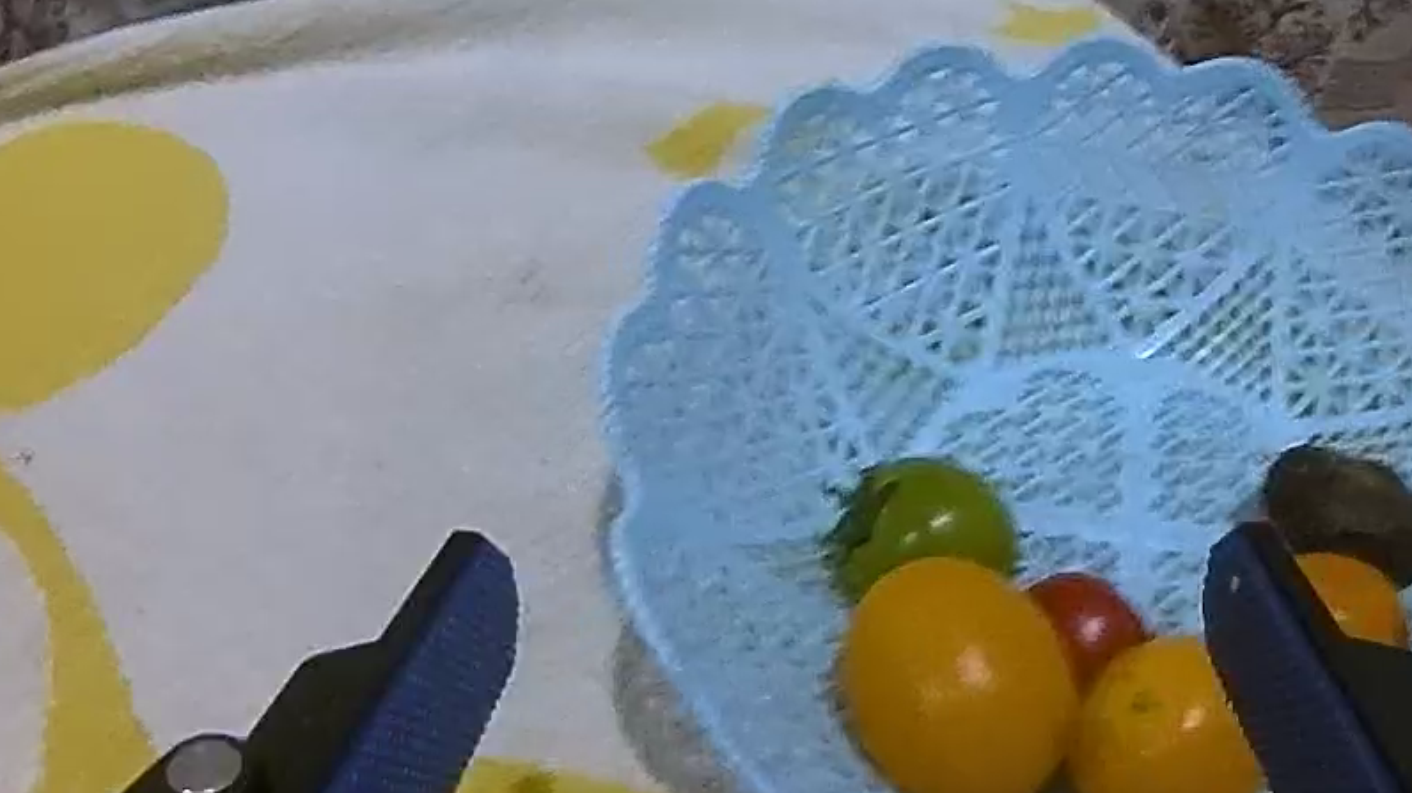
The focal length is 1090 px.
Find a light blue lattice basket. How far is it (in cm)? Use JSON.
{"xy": [1139, 236], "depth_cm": 27.2}
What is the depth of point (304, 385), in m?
0.241
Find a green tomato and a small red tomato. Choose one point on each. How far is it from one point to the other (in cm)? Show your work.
Green tomato: at (926, 524), depth ≈ 19.0 cm
Small red tomato: at (1095, 621), depth ≈ 18.1 cm
Offset in the image plane ≈ 3.4 cm
Depth offset = 19.0 - 18.1 = 0.9 cm
Distance = √(offset in the image plane² + depth offset²) = √(3.4² + 0.9²) = 3.5 cm
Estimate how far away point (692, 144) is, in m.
0.302
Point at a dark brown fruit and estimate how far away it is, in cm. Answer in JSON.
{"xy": [1352, 511], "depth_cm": 19.9}
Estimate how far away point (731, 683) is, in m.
0.151
